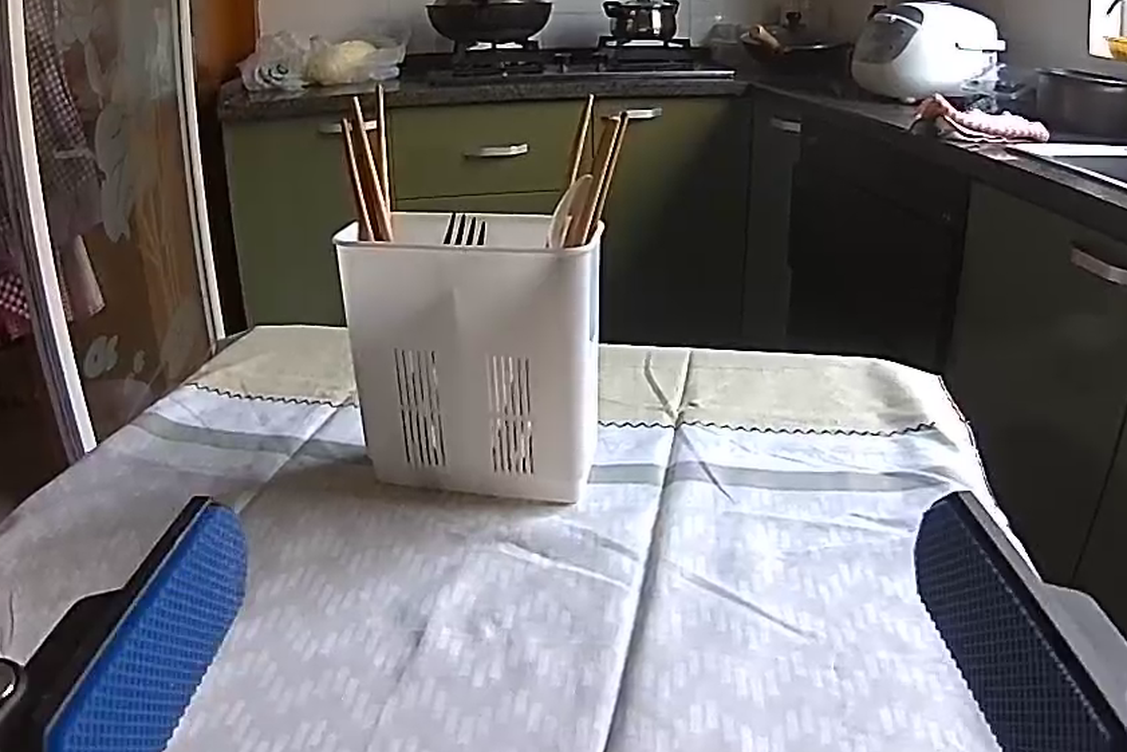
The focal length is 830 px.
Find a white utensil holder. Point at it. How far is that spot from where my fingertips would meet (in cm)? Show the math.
Where the fingertips would meet: at (577, 509), depth ~ 12.9 cm
White utensil holder: at (477, 343), depth ~ 44.2 cm
Ahead = object depth - fingertip depth = 44.2 - 12.9 = 31.3 cm
Right of the fingertips ~ -5.1 cm
Down from the fingertips ~ -0.3 cm
Total distance = sqrt(ahead**2 + right**2 + down**2) = sqrt(31.3**2 + (-5.1)**2 + (-0.3)**2) = 31.7 cm
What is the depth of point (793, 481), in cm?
48.5
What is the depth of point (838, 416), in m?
0.563
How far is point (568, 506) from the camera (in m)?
0.470
